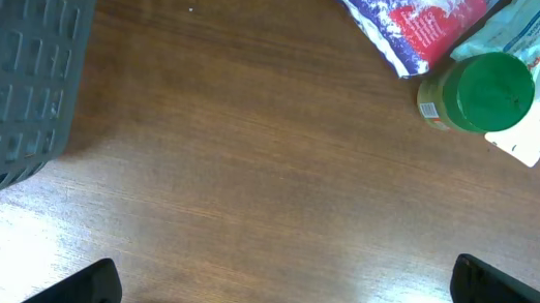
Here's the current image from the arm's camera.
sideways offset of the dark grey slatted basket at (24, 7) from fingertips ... 18 centimetres left.
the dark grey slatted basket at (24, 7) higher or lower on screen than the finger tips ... Higher.
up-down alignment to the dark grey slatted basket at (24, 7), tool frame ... 6 centimetres up.
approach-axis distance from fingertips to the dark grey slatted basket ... 18 centimetres.
